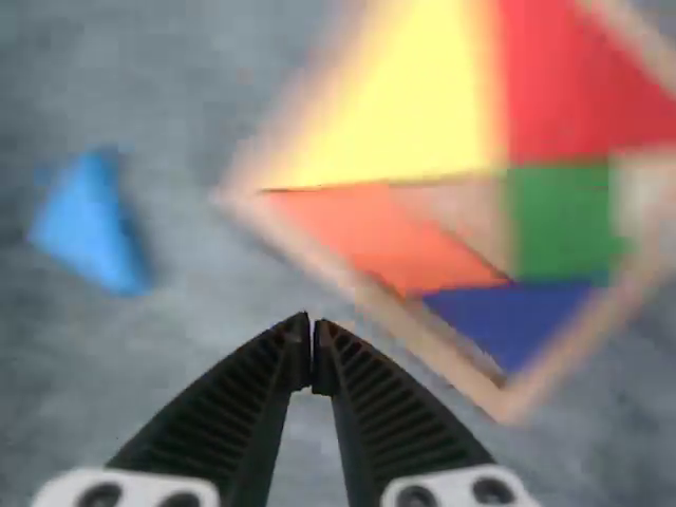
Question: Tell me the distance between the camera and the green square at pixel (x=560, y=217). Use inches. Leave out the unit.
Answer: 6.1

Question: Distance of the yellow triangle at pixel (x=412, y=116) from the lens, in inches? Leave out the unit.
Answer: 5.7

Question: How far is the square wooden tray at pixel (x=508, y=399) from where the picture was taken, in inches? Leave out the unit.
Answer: 6.7

